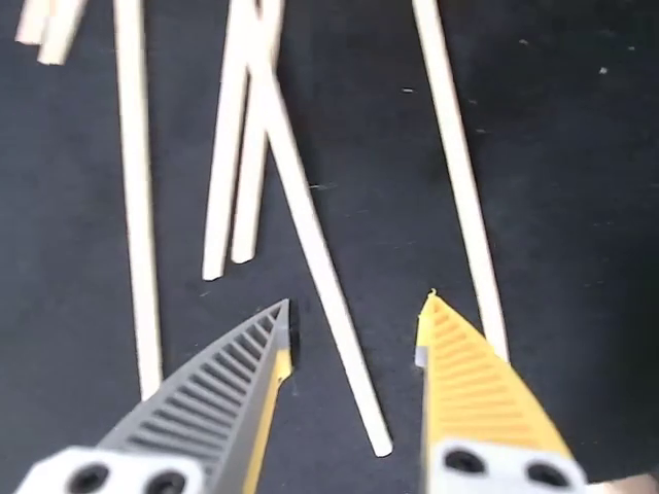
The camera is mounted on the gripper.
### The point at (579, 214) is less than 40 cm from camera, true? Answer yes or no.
Yes.

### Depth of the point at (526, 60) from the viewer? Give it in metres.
Approximately 0.144 m.

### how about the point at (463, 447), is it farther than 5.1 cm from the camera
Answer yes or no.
Yes.

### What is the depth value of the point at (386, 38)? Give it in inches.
Approximately 6.0 in.

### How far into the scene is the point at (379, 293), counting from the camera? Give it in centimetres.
Approximately 17.2 cm.

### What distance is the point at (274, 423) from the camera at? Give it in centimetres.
Approximately 19.6 cm.

